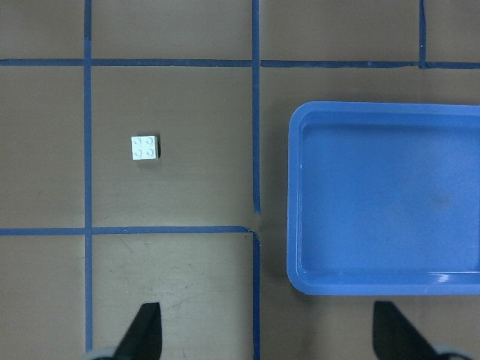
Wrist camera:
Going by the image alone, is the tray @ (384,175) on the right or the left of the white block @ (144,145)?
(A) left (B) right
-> (B)
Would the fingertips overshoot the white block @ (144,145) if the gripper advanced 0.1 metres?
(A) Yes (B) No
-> (B)
